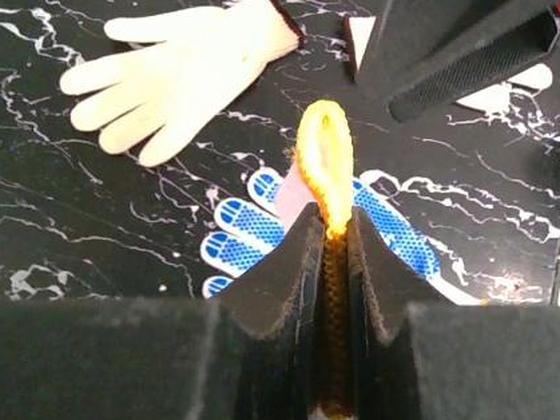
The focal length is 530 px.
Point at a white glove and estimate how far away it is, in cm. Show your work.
Position in the image: (166, 87)
Endpoints: (95, 130), (238, 2)
Apparent size = √((238 − 95)² + (130 − 2)²) = 192 px
Real size ≈ 17.9 cm
Depth = focal length × real size / apparent size = 530 × 17.9 / 192 = 49.4 cm
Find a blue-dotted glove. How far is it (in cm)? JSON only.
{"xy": [251, 233], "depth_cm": 41.6}
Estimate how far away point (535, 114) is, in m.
0.508
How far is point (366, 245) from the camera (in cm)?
11.0
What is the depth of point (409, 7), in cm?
18.3
